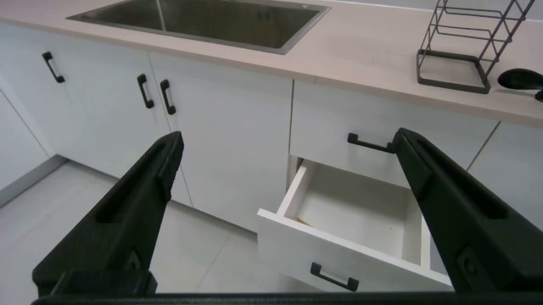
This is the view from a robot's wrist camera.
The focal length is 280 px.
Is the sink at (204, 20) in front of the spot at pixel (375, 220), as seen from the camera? no
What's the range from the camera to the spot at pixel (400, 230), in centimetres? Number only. 74.4
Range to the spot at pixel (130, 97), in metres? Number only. 0.807
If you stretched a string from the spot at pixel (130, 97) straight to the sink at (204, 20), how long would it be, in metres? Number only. 0.420
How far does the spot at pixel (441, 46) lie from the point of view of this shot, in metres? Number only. 0.665
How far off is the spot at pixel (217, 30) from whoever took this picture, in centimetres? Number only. 100.9
